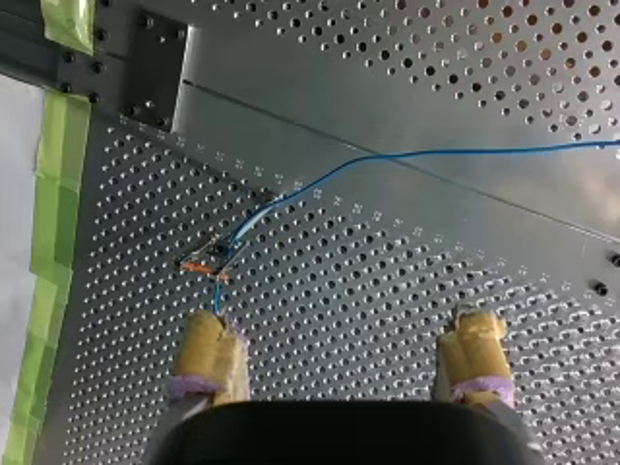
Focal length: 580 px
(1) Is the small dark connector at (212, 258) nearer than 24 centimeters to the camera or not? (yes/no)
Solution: no
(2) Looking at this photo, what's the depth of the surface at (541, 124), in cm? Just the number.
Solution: 47.2
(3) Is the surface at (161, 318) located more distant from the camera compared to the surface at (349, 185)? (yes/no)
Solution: yes
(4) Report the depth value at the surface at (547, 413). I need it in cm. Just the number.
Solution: 56.2
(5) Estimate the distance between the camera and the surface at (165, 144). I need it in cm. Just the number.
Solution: 56.7
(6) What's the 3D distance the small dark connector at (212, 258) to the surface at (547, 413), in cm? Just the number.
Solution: 36.8
